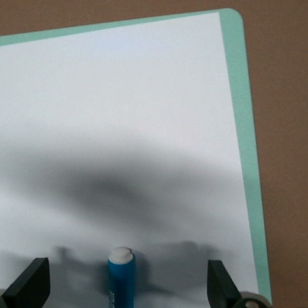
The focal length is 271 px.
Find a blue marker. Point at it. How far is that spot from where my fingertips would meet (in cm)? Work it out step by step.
Where the fingertips would meet: pixel (130, 266), depth ≈ 16.4 cm
Blue marker: pixel (121, 293), depth ≈ 16.6 cm
Ahead = object depth − fingertip depth = 16.6 − 16.4 = 0.2 cm
Right of the fingertips ≈ -0.6 cm
Down from the fingertips ≈ 1.7 cm
Straight-line distance = √(ahead² + right² + down²) = √(0.2² + (-0.6)² + 1.7²) = 1.8 cm
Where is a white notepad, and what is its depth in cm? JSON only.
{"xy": [97, 139], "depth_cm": 16.9}
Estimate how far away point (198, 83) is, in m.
0.170
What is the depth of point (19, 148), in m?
0.168
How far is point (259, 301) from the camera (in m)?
0.105
